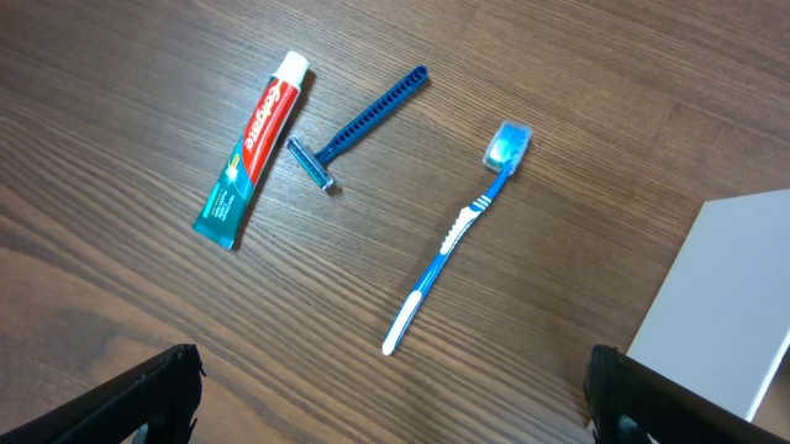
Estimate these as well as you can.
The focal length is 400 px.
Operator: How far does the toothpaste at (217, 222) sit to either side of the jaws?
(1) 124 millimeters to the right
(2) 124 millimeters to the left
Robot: 2
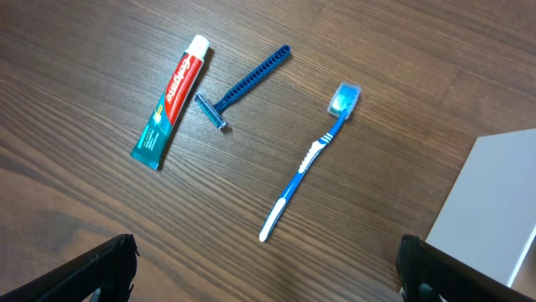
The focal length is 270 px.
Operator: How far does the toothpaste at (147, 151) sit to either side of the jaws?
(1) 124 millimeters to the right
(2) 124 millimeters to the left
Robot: 2
